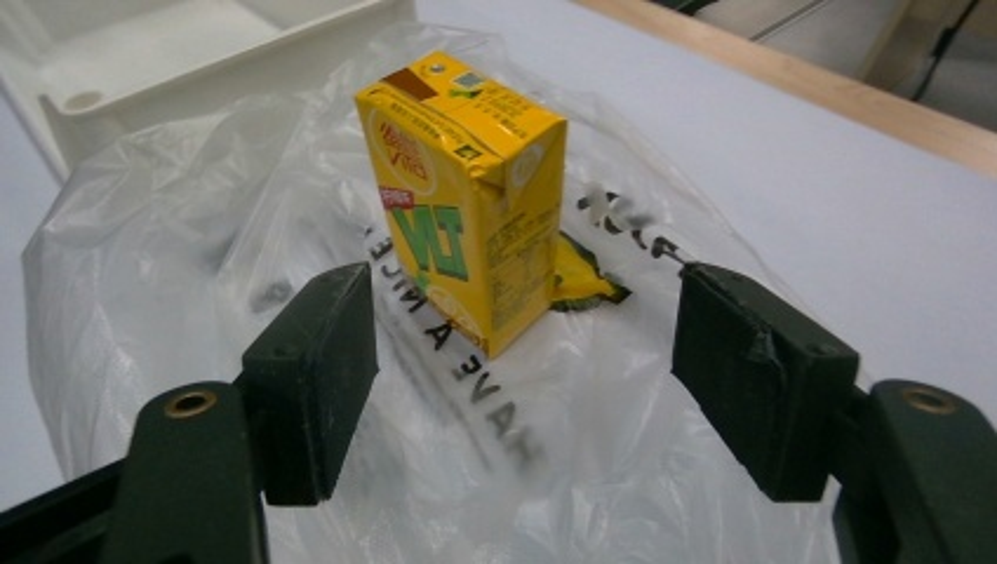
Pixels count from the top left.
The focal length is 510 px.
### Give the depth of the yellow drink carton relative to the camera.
15.5 centimetres

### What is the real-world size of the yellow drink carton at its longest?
11.7 centimetres

